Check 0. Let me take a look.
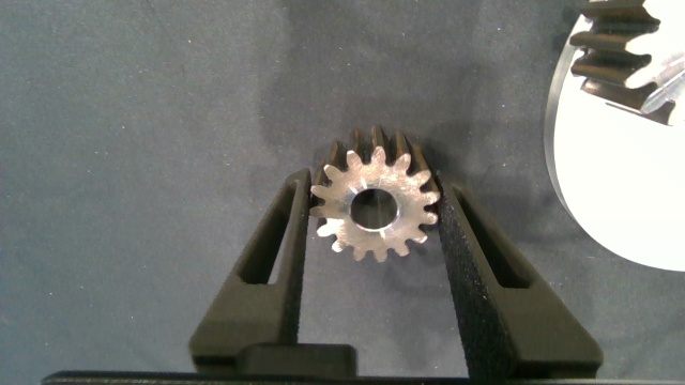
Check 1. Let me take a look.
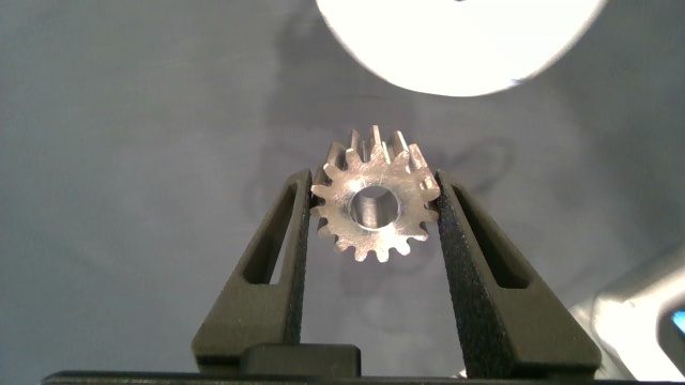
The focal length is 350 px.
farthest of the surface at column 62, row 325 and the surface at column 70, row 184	The surface at column 62, row 325.
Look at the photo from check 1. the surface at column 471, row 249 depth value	8.6 centimeters.
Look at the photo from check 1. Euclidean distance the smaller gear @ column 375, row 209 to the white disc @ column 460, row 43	11.4 centimeters.
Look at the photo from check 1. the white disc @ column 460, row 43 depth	18.1 centimeters.
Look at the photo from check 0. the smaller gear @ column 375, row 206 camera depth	12.5 centimeters.
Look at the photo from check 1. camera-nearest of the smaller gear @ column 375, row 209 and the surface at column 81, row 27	The smaller gear @ column 375, row 209.
